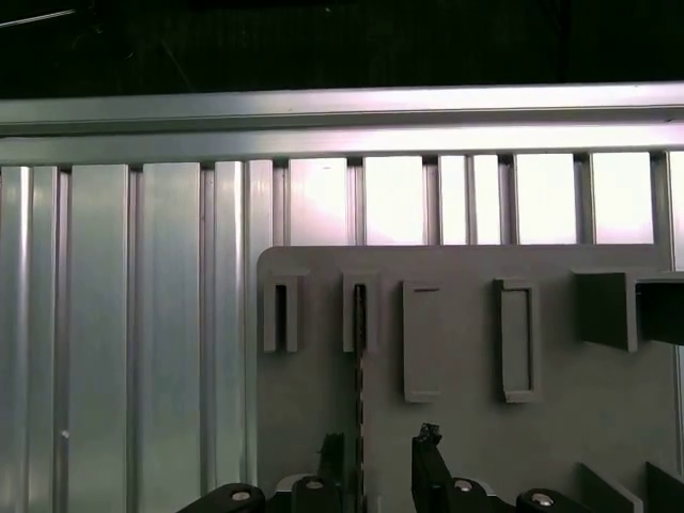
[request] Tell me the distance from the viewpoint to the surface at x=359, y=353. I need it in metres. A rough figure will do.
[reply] 0.20 metres
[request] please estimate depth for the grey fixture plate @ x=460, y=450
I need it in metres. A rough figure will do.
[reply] 0.21 metres
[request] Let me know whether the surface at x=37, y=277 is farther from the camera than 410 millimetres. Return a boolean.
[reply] false
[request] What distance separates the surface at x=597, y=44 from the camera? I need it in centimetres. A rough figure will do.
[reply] 101 centimetres
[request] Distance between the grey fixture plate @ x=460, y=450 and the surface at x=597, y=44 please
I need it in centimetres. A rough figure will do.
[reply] 116 centimetres
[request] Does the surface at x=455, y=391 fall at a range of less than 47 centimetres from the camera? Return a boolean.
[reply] true
